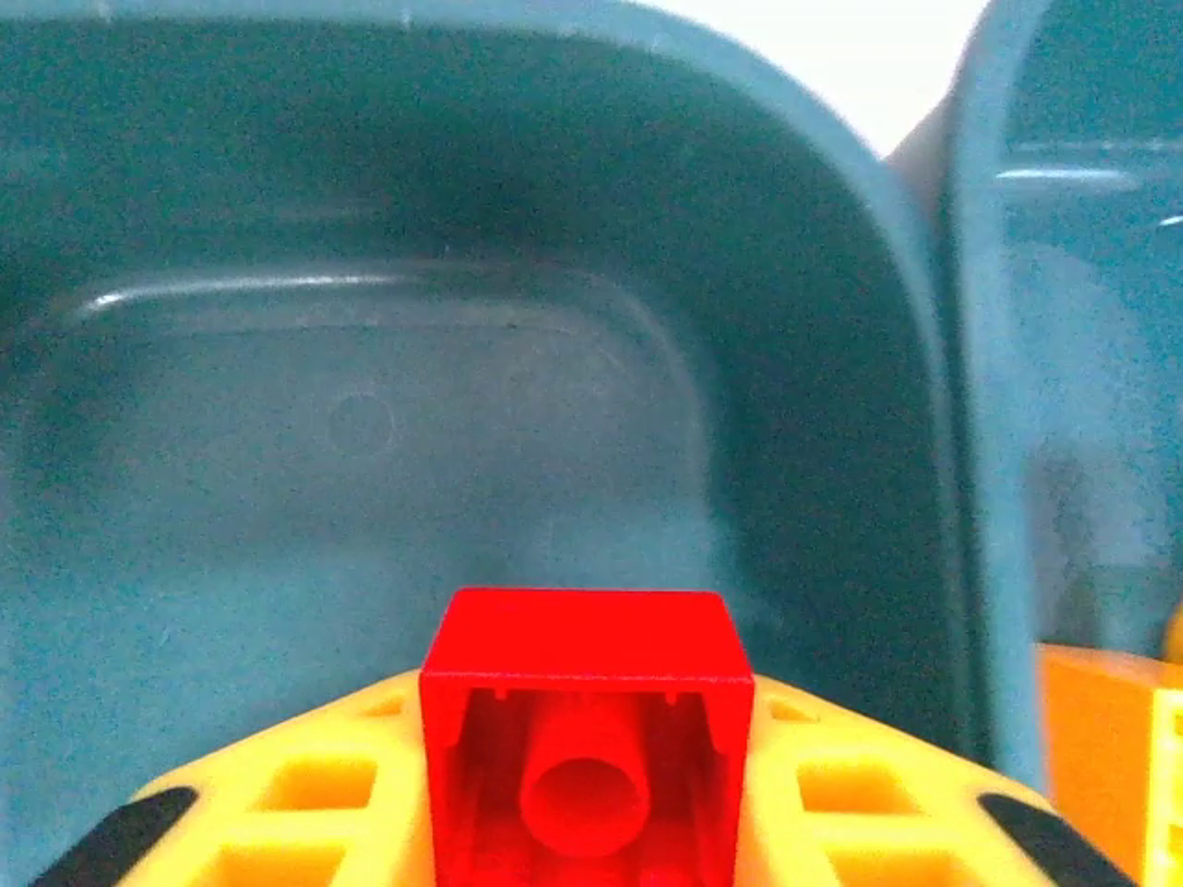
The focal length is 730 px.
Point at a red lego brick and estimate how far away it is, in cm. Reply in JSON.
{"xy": [588, 712], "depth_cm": 7.0}
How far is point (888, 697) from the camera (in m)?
0.107
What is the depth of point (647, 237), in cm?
12.6
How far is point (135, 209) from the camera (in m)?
0.111
